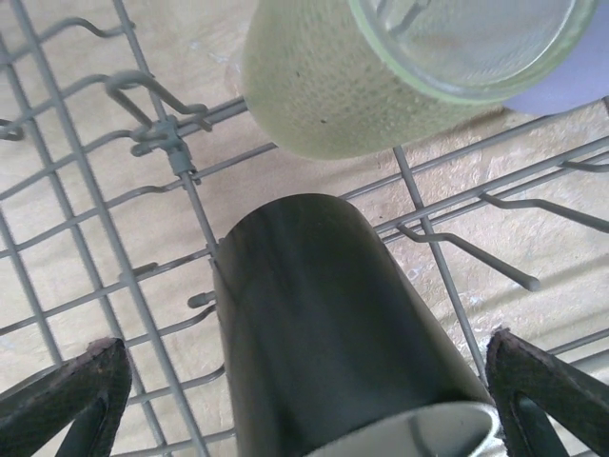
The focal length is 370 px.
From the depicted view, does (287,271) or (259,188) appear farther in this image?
(259,188)

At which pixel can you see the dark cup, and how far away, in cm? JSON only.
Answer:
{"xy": [324, 324], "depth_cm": 10.9}

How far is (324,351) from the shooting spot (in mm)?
103

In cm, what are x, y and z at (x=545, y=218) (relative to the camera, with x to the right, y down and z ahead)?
(14.9, -0.5, 22.4)

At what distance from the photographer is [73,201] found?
0.23m

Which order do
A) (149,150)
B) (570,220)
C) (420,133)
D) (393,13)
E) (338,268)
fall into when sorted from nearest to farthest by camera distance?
(393,13) < (420,133) < (338,268) < (149,150) < (570,220)

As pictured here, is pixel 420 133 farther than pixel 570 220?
No

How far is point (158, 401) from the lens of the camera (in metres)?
0.23

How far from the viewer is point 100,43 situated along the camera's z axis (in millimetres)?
228

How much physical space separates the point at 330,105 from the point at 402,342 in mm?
69

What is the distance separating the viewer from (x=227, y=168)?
0.23 m

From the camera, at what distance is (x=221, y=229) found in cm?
23.1

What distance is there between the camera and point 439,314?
228 millimetres

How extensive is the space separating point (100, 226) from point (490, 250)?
24.4cm

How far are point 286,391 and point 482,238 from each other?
0.17m

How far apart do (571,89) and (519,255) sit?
0.350 ft

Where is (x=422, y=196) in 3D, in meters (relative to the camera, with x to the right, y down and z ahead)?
(0.074, -0.018, 0.226)

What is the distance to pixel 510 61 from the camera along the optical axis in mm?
76
